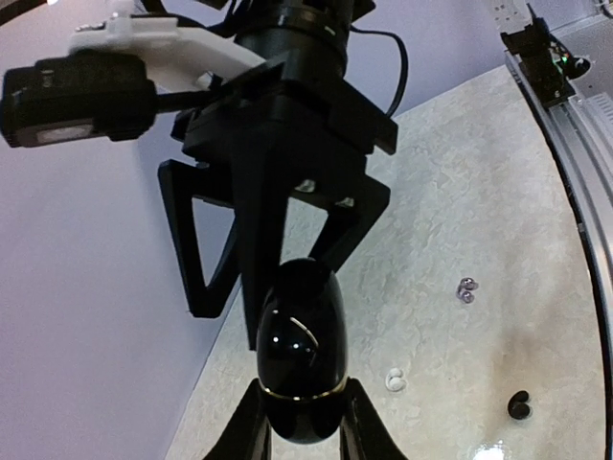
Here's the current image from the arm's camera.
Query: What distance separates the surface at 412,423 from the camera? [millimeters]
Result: roughly 293 mm
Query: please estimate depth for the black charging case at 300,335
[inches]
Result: roughly 2.8 in
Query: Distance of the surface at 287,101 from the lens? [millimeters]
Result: roughly 92 mm
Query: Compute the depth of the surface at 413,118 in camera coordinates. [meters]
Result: roughly 0.732 m
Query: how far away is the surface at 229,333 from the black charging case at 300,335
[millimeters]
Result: roughly 657 mm
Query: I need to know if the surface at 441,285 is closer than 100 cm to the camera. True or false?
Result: true
